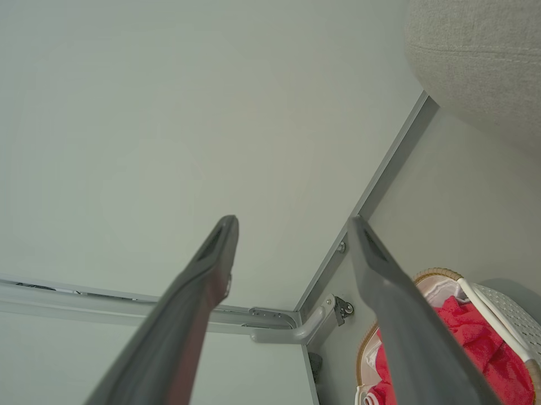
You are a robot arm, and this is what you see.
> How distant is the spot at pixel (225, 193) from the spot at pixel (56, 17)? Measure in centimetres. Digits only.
45.0
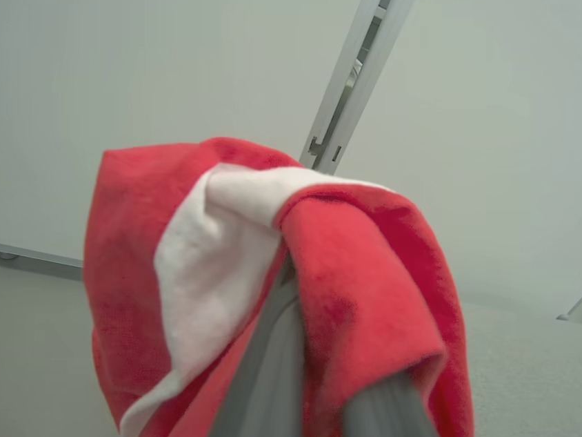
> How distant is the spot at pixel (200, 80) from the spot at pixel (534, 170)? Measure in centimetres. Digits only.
75.7
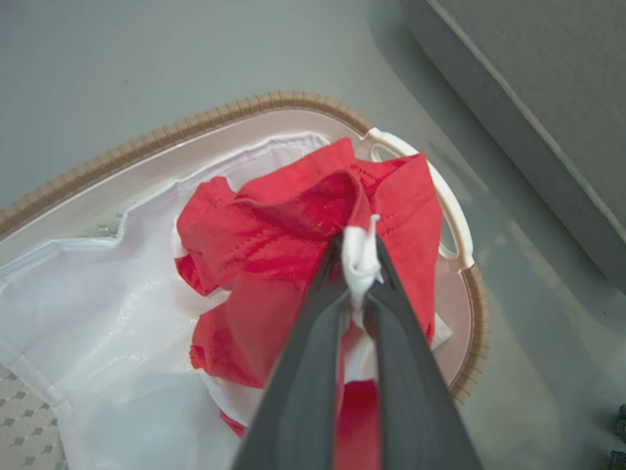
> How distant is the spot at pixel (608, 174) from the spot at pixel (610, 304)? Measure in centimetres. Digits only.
25.2
